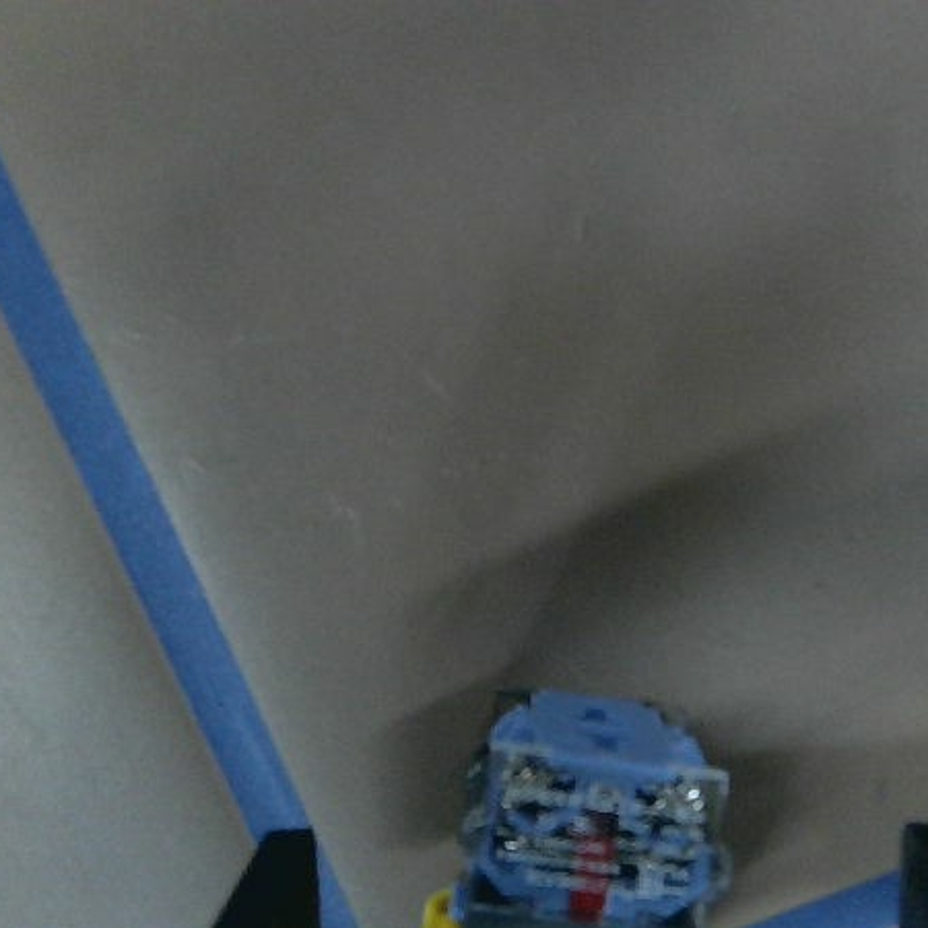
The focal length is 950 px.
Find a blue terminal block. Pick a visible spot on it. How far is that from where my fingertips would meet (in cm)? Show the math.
Where the fingertips would meet: at (615, 841), depth ≈ 16.0 cm
Blue terminal block: at (599, 865), depth ≈ 13.0 cm
Forward = object depth − fingertip depth = 13.0 − 16.0 = -3.0 cm
Right of the fingertips ≈ -0.4 cm
Down from the fingertips ≈ -0.8 cm
Total distance = √(forward² + right² + down²) = √((-3.0)² + (-0.4)² + (-0.8)²) = 3.1 cm
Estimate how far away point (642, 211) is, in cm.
14.4
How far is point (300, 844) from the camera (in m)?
0.138
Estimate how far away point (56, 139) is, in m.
0.139
